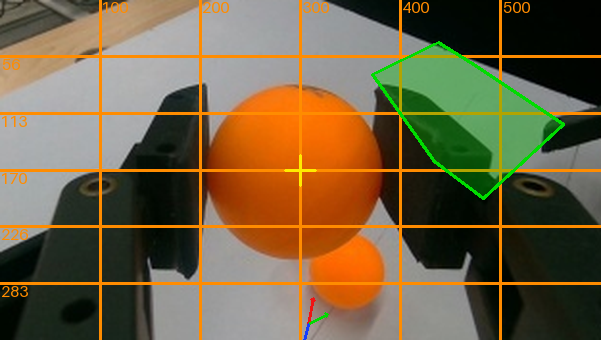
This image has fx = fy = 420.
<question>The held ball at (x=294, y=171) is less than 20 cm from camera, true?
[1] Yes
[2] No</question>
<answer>[1] Yes</answer>
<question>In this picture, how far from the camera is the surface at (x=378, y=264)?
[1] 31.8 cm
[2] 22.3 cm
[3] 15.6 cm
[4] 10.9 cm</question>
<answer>[2] 22.3 cm</answer>
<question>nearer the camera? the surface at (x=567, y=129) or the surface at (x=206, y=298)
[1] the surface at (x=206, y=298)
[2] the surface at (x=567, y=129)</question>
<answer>[1] the surface at (x=206, y=298)</answer>
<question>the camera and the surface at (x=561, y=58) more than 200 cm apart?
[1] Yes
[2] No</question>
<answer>[2] No</answer>
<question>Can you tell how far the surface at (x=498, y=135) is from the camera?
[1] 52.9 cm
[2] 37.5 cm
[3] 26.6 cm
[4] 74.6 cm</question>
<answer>[2] 37.5 cm</answer>
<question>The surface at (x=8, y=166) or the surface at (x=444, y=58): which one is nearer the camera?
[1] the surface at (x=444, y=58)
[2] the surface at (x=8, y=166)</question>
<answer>[2] the surface at (x=8, y=166)</answer>
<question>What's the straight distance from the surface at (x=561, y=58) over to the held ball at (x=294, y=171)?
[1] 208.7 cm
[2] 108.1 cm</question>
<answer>[2] 108.1 cm</answer>
